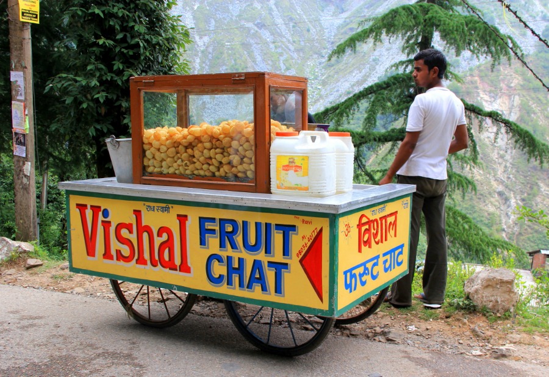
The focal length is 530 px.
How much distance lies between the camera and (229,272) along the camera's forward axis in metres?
3.21

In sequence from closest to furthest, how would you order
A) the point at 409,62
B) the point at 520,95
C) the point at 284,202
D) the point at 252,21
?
the point at 284,202
the point at 409,62
the point at 520,95
the point at 252,21

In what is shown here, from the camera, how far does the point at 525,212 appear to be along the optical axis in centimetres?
545

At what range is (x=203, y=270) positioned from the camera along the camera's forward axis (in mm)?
3312

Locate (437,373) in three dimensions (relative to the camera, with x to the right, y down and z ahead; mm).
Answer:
(985, 1119, 3211)

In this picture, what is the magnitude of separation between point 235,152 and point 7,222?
8143 mm

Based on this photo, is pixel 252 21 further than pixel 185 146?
Yes

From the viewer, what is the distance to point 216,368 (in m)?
3.29

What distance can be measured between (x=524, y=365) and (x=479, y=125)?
9.44m

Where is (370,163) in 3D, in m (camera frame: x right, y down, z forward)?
(2.42, -0.64, 13.33)

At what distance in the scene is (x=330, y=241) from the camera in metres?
2.82

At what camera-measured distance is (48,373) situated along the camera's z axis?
3.28 m

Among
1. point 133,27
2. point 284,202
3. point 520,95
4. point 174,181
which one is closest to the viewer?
point 284,202

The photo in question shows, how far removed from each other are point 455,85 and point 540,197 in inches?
419

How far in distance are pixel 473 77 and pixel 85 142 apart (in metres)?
46.2

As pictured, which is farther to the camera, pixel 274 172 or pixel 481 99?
pixel 481 99

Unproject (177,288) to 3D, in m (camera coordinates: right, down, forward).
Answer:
(-0.63, 0.65, 3.44)

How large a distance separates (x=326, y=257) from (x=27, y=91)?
17.8 ft

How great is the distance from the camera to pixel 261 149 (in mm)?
3248

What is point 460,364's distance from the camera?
3.33m

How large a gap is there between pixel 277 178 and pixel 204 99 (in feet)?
3.22

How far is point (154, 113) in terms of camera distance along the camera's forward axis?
153 inches
